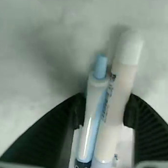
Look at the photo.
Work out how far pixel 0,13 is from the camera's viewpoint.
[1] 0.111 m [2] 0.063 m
1
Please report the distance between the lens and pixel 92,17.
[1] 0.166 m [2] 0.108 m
2
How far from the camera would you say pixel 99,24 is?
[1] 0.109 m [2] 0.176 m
1
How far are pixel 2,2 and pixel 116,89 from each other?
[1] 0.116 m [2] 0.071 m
2
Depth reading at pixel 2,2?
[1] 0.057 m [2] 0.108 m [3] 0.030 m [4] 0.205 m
2
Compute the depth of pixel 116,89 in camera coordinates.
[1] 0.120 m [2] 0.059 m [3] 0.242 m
1
